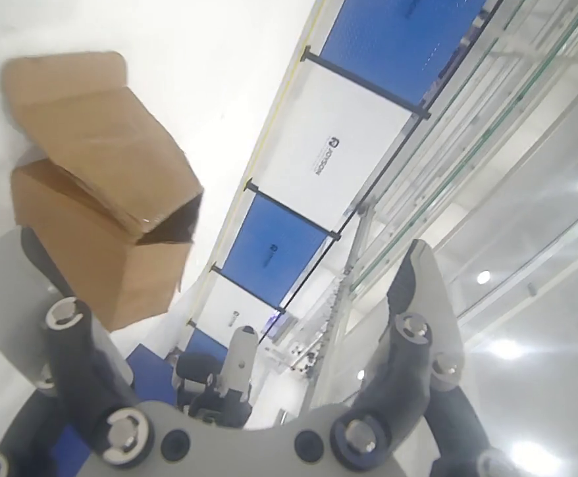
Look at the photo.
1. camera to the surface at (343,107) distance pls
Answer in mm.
2813 mm
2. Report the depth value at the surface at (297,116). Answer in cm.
298.3 cm
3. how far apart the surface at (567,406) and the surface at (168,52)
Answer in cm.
485.4 cm
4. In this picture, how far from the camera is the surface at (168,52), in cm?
21.2 cm
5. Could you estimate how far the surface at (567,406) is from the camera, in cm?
349.5 cm
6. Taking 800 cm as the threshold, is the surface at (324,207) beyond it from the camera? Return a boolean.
false
